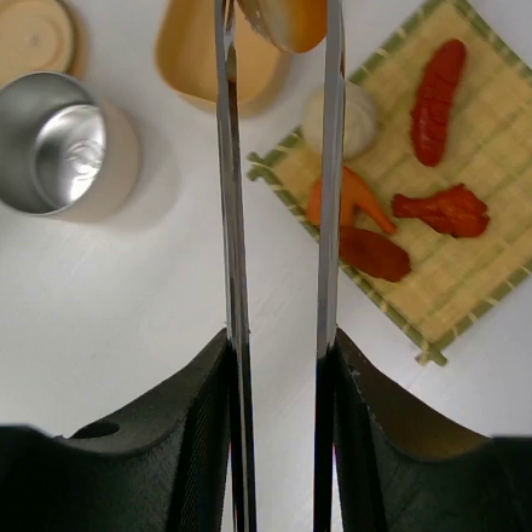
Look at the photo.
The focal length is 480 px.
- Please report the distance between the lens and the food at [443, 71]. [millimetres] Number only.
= 354
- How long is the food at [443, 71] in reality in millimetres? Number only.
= 93
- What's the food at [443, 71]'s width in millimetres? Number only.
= 27
